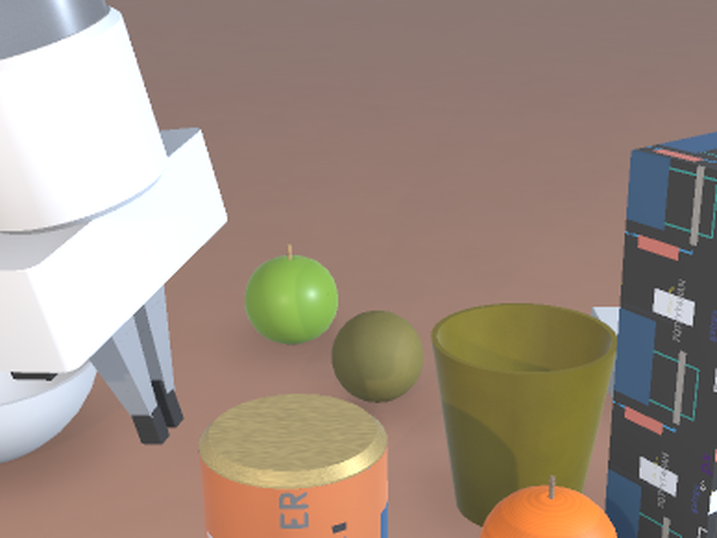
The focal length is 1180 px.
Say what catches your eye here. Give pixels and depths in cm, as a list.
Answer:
- cup (520, 409): 55.2 cm
- ball (377, 355): 70.0 cm

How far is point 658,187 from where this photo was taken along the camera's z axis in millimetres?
480

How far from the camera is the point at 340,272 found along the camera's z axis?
960 millimetres

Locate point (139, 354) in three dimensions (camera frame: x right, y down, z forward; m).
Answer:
(-0.086, 0.033, 0.460)

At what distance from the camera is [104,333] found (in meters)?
0.415

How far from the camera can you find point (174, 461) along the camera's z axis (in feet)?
2.177

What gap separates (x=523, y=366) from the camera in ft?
2.071

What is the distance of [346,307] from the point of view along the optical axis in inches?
34.86

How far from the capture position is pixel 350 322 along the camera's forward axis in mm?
720

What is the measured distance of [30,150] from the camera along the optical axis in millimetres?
395
